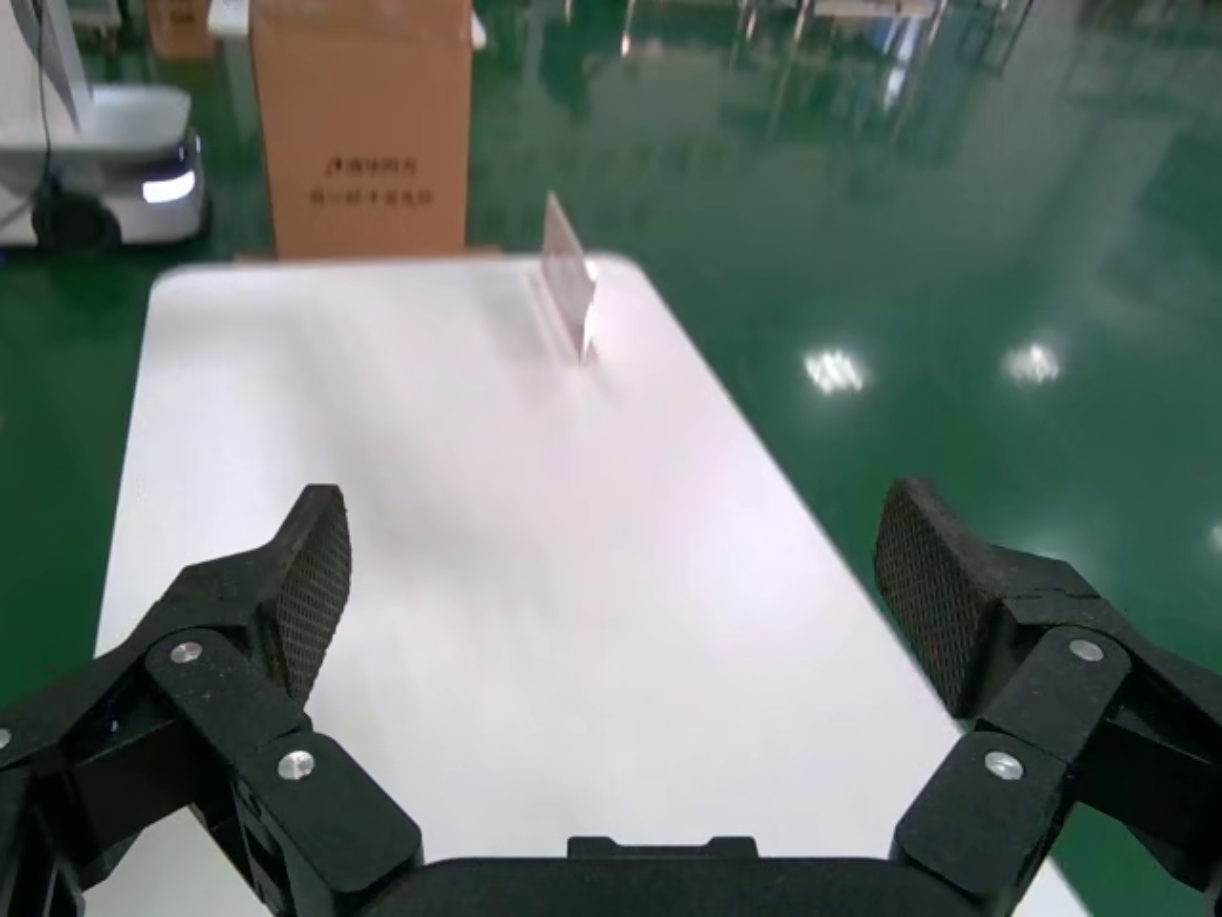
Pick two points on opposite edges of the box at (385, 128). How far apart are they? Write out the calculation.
Actual span ~ 36.0 cm
Opposite edges: (262, 128), (468, 128)
Apparent span = 468 - 262 = 206 px
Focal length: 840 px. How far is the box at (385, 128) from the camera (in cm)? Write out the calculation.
Distance = focal length * actual span / apparent span = 840 * 36.0 / 206 = 146.8 cm
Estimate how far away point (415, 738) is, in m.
0.541
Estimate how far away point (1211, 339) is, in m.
2.052
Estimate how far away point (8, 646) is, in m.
1.220
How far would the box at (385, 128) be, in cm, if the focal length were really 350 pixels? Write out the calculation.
Distance = focal length * actual span / apparent span = 350 * 36.0 / 206 = 61.2 cm
